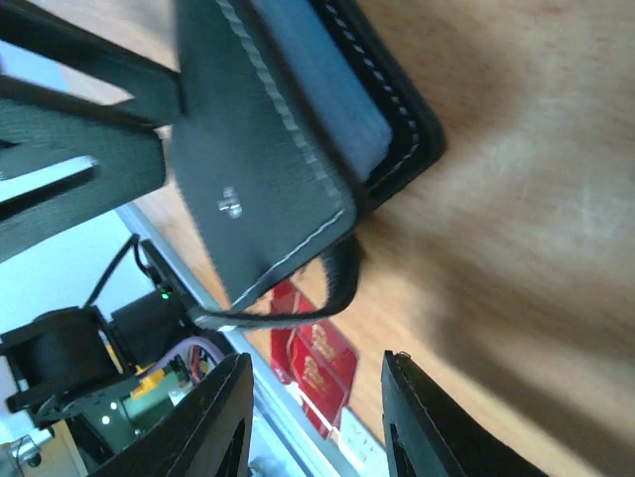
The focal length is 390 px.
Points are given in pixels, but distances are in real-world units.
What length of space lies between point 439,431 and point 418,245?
0.121 ft

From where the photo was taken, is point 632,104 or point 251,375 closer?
point 632,104

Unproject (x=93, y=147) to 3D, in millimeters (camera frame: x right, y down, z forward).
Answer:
(-48, -19, 85)

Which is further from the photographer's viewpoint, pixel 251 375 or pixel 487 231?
pixel 251 375

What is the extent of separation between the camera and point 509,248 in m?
0.065

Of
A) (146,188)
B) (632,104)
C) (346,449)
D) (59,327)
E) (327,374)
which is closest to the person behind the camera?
(632,104)

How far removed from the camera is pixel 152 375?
0.368 m

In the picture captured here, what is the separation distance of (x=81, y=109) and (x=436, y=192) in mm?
75

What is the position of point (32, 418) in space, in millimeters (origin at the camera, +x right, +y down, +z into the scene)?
(-215, 139, 294)

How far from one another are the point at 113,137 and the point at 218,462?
70mm

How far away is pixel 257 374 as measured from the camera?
284 mm

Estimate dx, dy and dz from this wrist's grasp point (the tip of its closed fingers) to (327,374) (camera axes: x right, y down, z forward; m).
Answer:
(0.005, 0.025, 0.069)

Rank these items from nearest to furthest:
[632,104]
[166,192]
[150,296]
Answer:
[632,104] < [166,192] < [150,296]

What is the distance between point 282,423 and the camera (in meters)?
0.296

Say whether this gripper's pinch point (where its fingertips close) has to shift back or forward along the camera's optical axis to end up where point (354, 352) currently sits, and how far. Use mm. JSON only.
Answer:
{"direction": "forward", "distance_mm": 38}

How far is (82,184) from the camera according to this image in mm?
89

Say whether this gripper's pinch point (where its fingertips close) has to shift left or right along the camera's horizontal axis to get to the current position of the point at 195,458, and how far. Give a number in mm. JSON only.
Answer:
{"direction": "left", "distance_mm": 18}

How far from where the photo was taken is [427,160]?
65 millimetres

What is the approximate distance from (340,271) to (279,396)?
19.9 centimetres

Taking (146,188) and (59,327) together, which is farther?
(59,327)

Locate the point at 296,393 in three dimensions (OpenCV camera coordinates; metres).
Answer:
(-0.011, 0.091, 0.225)

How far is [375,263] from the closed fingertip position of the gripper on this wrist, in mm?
31

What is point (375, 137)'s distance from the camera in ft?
0.205

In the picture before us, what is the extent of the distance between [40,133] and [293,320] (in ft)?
0.224

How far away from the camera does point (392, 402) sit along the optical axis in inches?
3.44

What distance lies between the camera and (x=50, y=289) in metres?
0.632

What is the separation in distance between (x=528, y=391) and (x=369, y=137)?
0.192 ft
